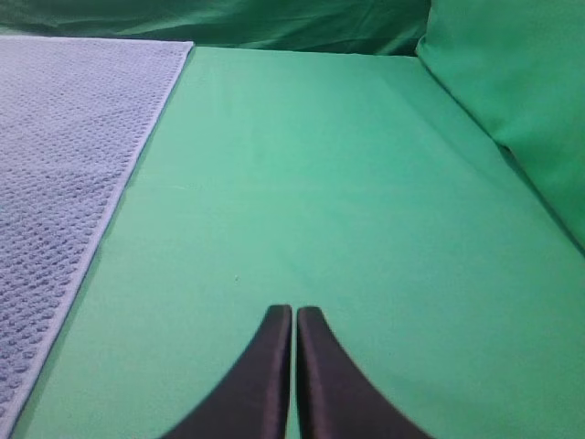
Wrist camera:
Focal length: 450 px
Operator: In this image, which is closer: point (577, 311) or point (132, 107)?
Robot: point (577, 311)
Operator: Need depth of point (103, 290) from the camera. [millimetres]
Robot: ~294 mm
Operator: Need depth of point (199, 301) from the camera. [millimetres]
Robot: ~291 mm
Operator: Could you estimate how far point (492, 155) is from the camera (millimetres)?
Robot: ~454 mm
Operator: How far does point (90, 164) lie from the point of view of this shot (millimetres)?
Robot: ~399 mm
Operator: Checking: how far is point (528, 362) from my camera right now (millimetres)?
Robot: ~268 mm
